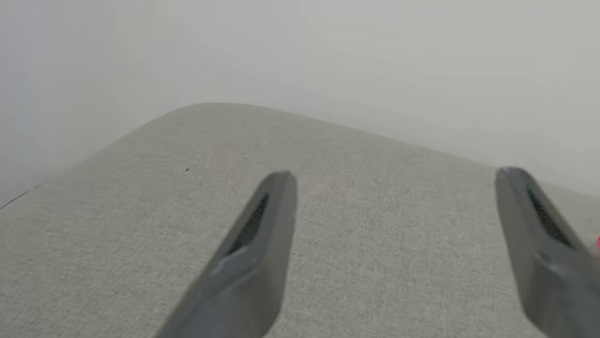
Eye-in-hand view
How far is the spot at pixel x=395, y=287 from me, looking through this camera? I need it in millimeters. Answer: Approx. 330 millimeters.
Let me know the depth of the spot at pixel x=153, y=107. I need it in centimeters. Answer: Approx. 78.1 centimeters.
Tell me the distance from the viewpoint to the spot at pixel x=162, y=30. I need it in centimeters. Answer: Approx. 72.2 centimeters.
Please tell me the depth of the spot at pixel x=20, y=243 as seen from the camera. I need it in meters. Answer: Approx. 0.356 meters.
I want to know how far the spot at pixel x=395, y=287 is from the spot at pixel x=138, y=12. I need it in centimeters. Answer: Approx. 56.4 centimeters.
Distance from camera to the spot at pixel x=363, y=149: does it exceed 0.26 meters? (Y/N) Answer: Y.
